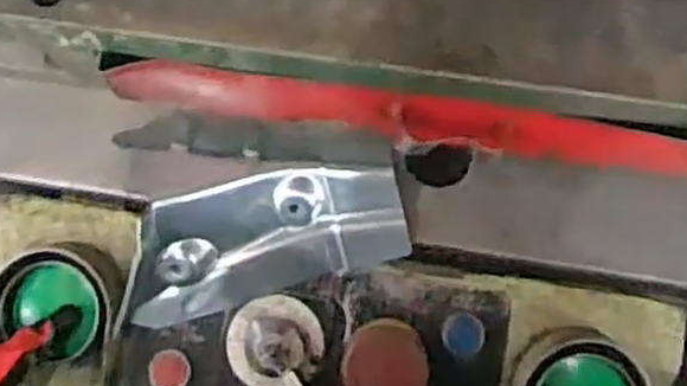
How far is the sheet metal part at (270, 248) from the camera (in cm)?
60.5
